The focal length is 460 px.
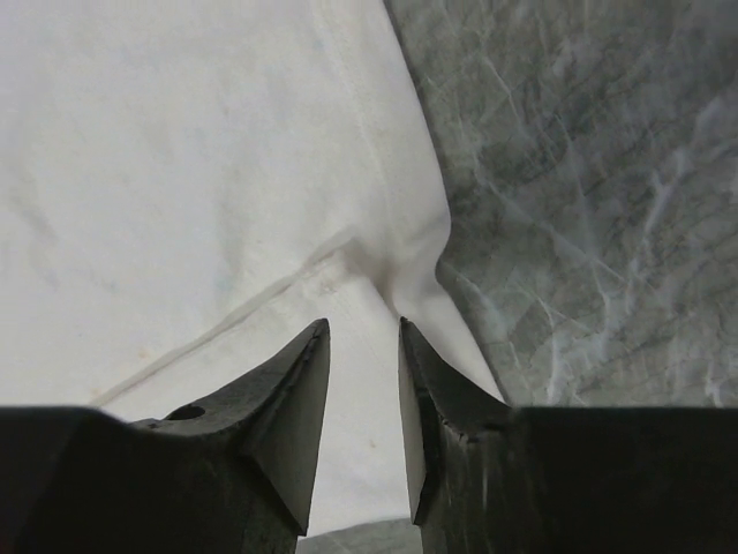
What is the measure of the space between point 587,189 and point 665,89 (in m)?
0.034

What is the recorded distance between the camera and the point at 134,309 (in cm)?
21.2

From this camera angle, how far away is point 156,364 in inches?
8.84

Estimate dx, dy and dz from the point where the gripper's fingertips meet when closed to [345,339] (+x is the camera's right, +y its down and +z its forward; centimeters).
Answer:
(-0.9, 0.9, 4.3)

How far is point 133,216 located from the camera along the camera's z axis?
0.620ft

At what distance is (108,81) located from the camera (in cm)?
16.5

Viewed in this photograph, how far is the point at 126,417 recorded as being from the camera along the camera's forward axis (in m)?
0.249

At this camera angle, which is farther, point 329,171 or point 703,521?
point 329,171

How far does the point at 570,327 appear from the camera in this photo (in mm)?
168

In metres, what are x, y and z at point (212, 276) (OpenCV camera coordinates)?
(-0.071, 0.001, 0.194)

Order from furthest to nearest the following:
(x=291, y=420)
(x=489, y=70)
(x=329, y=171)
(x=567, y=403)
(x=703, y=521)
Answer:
(x=567, y=403) > (x=329, y=171) > (x=489, y=70) > (x=291, y=420) > (x=703, y=521)

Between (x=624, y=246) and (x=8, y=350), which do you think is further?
(x=8, y=350)

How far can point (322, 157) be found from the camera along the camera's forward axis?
0.160m

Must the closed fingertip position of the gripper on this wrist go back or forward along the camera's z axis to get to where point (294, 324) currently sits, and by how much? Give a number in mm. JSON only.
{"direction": "forward", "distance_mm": 45}

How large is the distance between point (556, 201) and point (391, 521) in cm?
18.3

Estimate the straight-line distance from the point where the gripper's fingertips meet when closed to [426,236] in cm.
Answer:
4.2

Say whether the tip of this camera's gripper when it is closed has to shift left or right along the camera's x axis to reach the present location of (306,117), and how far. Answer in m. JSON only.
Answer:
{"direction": "left", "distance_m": 0.020}

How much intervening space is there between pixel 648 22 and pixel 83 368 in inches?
11.23

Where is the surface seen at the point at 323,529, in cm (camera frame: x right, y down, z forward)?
(-3.0, 13.9, 24.5)

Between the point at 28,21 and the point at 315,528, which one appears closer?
the point at 28,21

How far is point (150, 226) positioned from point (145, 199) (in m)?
0.012

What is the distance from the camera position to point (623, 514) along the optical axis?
0.029 m

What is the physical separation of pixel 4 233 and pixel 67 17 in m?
0.109

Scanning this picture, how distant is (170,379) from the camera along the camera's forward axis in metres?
0.227

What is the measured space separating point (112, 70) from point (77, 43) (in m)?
0.015

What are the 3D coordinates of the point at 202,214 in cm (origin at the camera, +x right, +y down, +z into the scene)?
(-7.1, -2.4, 18.1)

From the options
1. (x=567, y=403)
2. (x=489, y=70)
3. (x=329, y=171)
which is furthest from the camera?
(x=567, y=403)
